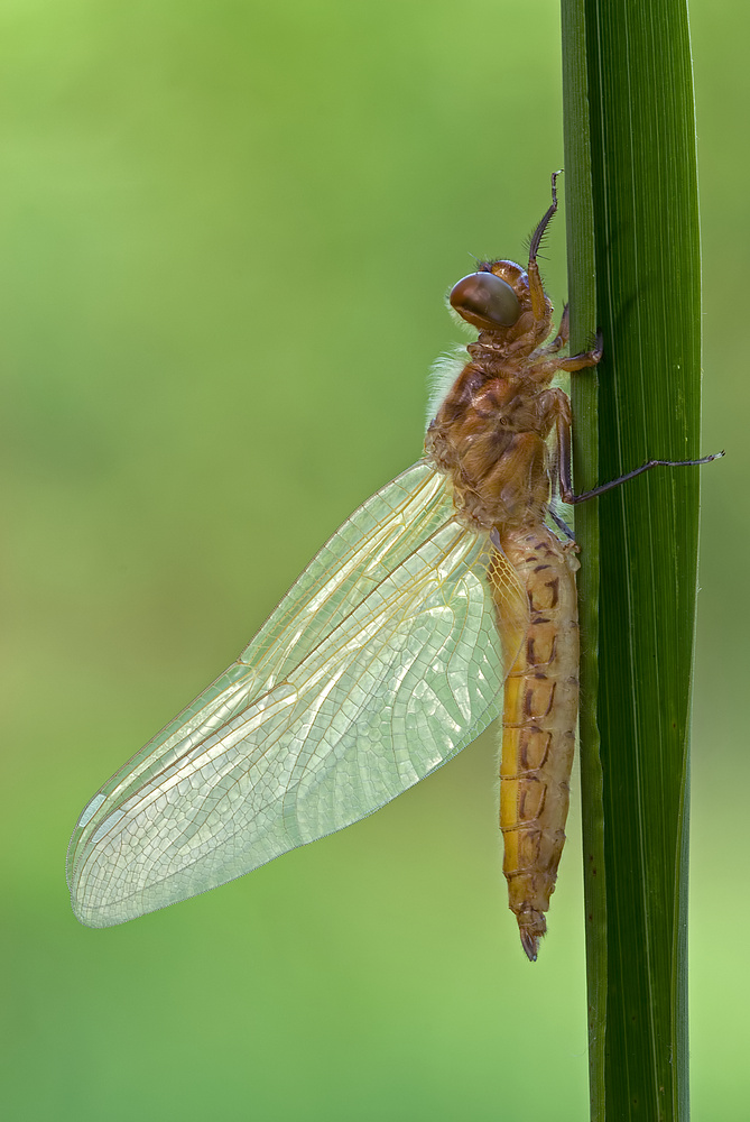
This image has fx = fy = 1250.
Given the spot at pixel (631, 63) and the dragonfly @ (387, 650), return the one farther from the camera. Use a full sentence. Between the dragonfly @ (387, 650) and the spot at pixel (631, 63), the one that lies farther from the camera is the dragonfly @ (387, 650).
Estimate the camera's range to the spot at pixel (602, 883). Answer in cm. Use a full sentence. The photo places the spot at pixel (602, 883) at a depth of 5.5 cm.
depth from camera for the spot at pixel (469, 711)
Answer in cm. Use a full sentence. The scene depth at the spot at pixel (469, 711) is 7.6 cm.
